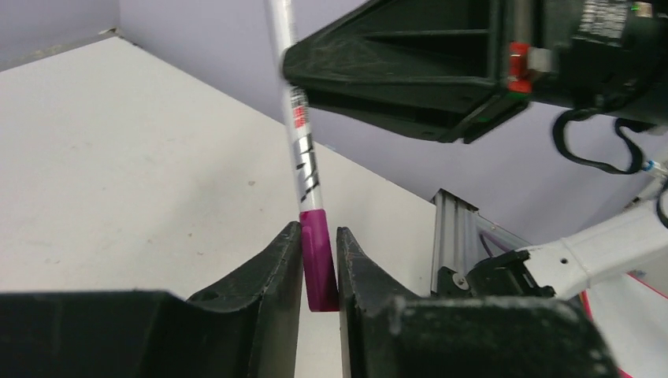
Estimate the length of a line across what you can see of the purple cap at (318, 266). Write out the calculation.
Actual size ≈ 3.9 cm
Edges: (312, 210), (324, 311)
Apparent size = √((324 - 312)² + (311 - 210)²) = 102 px
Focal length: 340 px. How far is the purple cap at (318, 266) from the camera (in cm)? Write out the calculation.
Distance = focal length × actual size / apparent size = 340 × 3.9 / 102 = 13.0 cm
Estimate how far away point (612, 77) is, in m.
0.147
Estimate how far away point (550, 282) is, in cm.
36.5
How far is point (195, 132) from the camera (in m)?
0.550
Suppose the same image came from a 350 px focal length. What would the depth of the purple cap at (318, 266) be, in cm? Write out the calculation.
Distance = focal length × actual size / apparent size = 350 × 3.9 / 102 = 13.4 cm
